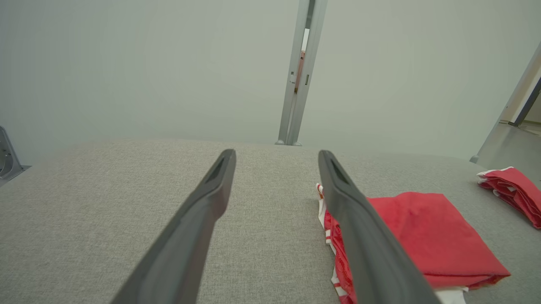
[request] Distance of pixel (237,194) from the lens in centimeters? Roughly is fine. Write numbers in words.
[reply] Thirty-one centimetres
[request] Quick one: depth of pixel (298,237) in centimeters? Roughly is fine. Write numbers in words.
[reply] Twenty-five centimetres
[request] Please tell me the depth of pixel (250,219) as seen from the camera. [centimeters] Roughly is fine. Write numbers in words.
[reply] Twenty-seven centimetres
[request] What's the z-distance of pixel (77,192) from the camera in centimeters? Roughly is fine. Write numbers in words.
[reply] Twenty-eight centimetres
[request] Please report the distance between the lens and pixel (233,267). [centimeters] Roughly is fine. Write numbers in words.
[reply] Twenty-one centimetres
[request] Say which is nearer to the lens: pixel (92,283) or pixel (338,189).
[reply] Pixel (338,189)
